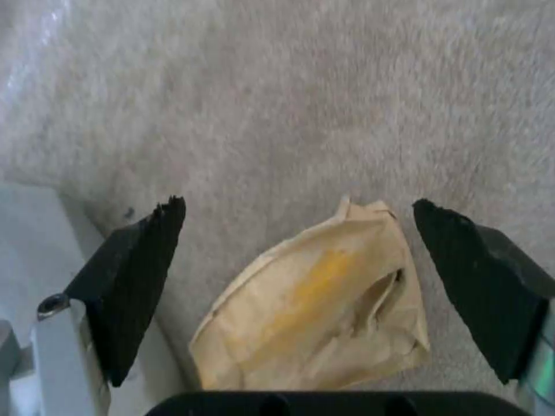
**how far past pixel (483, 211) is pixel (41, 76), depth-wise
Use centimetres. Digits only.**
11.8

**Okay, the banana peel at (324, 312) versus pixel (361, 88): which one's closer to the camera?**
banana peel at (324, 312)

**Please tell me the depth of pixel (136, 121) as seen from the camera. Use centimetres. Digits only.**
28.7

